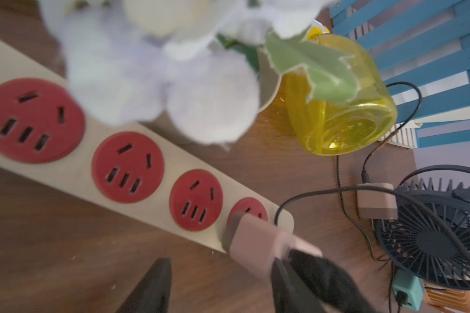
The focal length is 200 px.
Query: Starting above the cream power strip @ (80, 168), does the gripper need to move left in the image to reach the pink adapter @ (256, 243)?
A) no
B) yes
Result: A
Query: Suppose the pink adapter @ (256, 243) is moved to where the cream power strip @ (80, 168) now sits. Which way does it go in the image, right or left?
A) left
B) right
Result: A
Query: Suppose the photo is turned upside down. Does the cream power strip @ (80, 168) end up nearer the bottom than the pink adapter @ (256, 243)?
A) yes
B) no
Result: A
